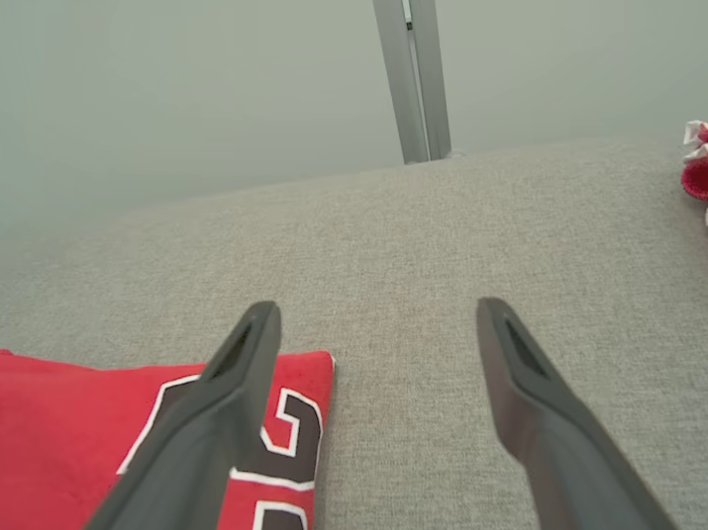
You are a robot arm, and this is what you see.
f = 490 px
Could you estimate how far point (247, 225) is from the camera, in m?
Around 0.396 m

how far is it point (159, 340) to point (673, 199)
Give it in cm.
Around 32.4 cm

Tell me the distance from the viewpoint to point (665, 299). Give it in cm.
Around 23.0 cm

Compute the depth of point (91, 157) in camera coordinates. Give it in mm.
Around 825 mm

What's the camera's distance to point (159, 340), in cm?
Around 29.1 cm

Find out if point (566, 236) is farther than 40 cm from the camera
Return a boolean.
False

